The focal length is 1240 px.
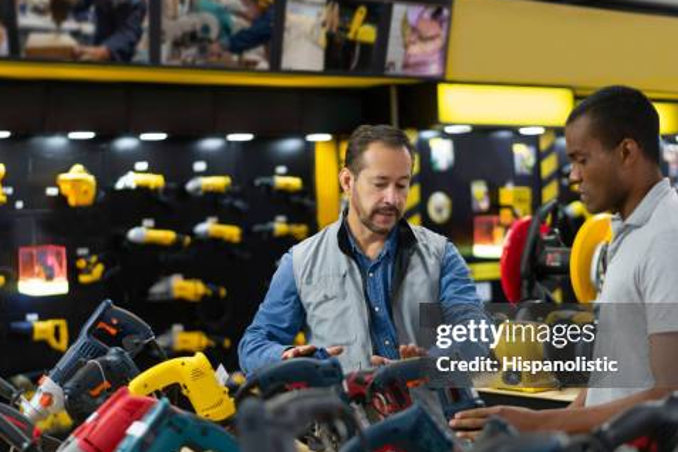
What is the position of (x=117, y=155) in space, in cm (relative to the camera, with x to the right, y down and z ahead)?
(-133, -42, 746)

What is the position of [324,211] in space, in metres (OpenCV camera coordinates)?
(-0.10, -0.10, 8.34)

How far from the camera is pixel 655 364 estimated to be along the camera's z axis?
264 cm

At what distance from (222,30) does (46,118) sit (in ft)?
3.77

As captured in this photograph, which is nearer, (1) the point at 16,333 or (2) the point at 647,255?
(2) the point at 647,255

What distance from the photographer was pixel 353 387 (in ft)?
10.2

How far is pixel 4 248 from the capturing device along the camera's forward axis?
23.2 feet

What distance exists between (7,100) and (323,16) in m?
1.89

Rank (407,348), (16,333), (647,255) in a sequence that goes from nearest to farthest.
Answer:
(647,255) → (407,348) → (16,333)

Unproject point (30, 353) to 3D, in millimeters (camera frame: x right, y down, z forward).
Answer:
(-1779, 734, 7135)

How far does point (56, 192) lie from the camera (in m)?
7.21

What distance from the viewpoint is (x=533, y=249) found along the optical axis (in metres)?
6.05

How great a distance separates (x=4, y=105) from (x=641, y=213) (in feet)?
16.2

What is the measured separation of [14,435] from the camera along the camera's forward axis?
3.13m

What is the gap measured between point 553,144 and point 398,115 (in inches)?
58.1

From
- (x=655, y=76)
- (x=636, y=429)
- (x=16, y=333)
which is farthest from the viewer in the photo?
(x=655, y=76)

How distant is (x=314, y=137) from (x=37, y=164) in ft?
6.48

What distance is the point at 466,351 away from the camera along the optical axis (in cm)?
342

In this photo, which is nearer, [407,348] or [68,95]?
[407,348]

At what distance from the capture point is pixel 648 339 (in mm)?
2665

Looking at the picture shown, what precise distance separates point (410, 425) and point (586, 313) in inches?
99.6

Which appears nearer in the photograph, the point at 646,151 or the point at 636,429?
the point at 636,429

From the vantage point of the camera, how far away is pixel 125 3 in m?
6.47
